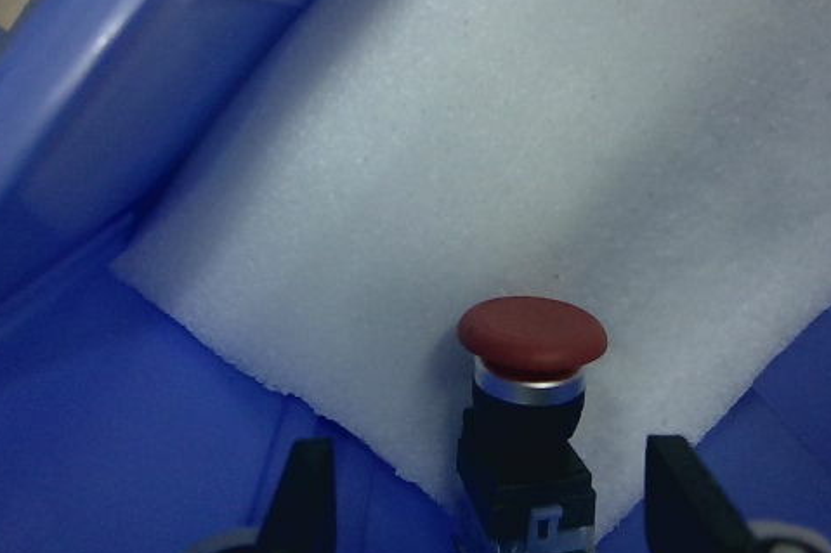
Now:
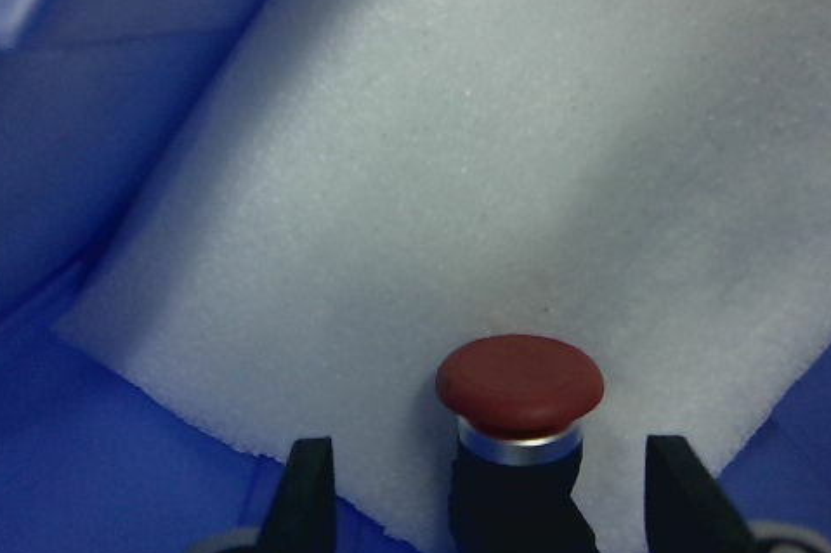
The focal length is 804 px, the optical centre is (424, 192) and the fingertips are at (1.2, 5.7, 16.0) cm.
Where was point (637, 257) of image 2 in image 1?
[641, 234]
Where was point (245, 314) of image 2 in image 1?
[286, 264]
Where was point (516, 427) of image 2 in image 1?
[528, 369]
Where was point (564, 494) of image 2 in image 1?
[565, 440]
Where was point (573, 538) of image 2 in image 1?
[572, 476]
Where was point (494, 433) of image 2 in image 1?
[507, 374]
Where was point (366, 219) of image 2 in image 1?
[402, 184]
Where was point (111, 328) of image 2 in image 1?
[164, 269]
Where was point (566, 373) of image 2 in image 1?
[574, 328]
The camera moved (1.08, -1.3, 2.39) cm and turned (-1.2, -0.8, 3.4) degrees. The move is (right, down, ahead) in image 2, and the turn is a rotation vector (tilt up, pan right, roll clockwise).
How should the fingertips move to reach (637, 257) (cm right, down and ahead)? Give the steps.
Same point in image 1: (641, 234)
Lens distortion: small
Without the rotation = (641, 234) rotated by (1.2, 0.8, -3.4) degrees = (655, 204)
Parallax in y = 204 − 257 = -53 px
Pixels from centre = 204 − 192 = 12 px
Depth = (focal length × move down − pixels from centre × move ahead) ÷ parallax = (804 × (-1.3) − 12 × 2.39) ÷ (-53) = (-1045.2 − 28.68) ÷ (-53) = -1073.88 ÷ (-53) = 20.3 cm
Right of the camera = (x − centre x) × depth ÷ focal length = (637 − 424) × 20.3 ÷ 804 = 5.4 cm
Down from the camera = (y − centre y) × depth ÷ focal length = (257 − 192) × 20.3 ÷ 804 = 1.6 cm
From the fingertips = (right, down, depth) − fingertips = (5.4, 1.6, 20.3) − (1.2, 5.7, 16.0) = (4.2, -4.1, 4.3) cm
Between the fingers? no
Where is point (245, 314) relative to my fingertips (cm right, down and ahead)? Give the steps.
Same point in image 1: (286, 264)
Lens distortion: small
Without the rotation = (286, 264) rotated by (1.2, 0.8, -3.4) degrees = (302, 255)
Parallax in y = 255 − 314 = -59 px
Pixels from centre = 255 − 192 = 63 px
Depth = (focal length × move down − pixels from centre × move ahead) ÷ parallax = (804 × (-1.3) − 63 × 2.39) ÷ (-59) = (-1045.2 − 150.57) ÷ (-59) = -1195.77 ÷ (-59) = 20.3 cm
Right of the camera = (x − centre x) × depth ÷ focal length = (245 − 424) × 20.3 ÷ 804 = -4.5 cm
Down from the camera = (y − centre y) × depth ÷ focal length = (314 − 192) × 20.3 ÷ 804 = 3.1 cm
From the fingertips = (right, down, depth) − fingertips = (-4.5, 3.1, 20.3) − (1.2, 5.7, 16.0) = (-5.7, -2.6, 4.3) cm
Between the fingers? no
